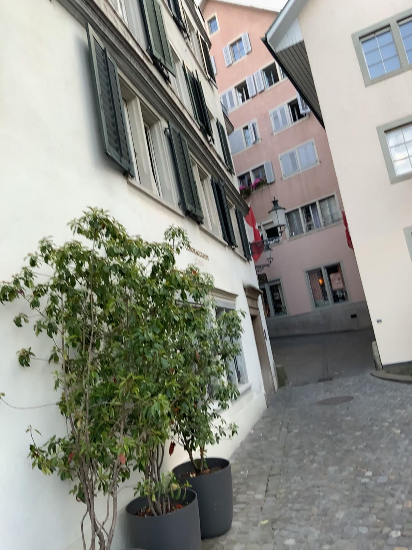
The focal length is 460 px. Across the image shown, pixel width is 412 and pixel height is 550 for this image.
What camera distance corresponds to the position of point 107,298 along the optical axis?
2.69 m

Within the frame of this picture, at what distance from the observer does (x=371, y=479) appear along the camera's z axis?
4.50m

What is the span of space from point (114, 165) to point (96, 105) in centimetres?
61

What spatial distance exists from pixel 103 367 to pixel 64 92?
2.64 m

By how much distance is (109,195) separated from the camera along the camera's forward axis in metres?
4.48

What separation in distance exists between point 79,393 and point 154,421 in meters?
0.55

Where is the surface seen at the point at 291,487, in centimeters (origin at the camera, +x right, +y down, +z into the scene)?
(85, 213, 458)

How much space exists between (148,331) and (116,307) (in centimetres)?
23

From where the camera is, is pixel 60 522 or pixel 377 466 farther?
pixel 377 466

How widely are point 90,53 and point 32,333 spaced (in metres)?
3.14

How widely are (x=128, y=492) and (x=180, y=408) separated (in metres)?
0.74

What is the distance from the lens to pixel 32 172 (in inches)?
136

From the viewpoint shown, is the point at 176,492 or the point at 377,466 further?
the point at 377,466

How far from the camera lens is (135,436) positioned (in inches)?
102

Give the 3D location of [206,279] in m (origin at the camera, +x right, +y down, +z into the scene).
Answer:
(-0.01, 0.04, 3.34)

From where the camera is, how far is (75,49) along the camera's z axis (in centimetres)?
447

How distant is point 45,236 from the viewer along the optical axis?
3.37m

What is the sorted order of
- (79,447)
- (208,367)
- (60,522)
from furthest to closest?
(208,367)
(60,522)
(79,447)

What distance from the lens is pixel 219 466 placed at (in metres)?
4.07

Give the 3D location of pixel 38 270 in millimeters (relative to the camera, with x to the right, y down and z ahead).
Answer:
(-1166, -19, 3186)

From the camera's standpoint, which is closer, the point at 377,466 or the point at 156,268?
the point at 156,268

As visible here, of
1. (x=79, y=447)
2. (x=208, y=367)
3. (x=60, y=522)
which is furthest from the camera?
(x=208, y=367)

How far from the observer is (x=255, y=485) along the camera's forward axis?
187 inches
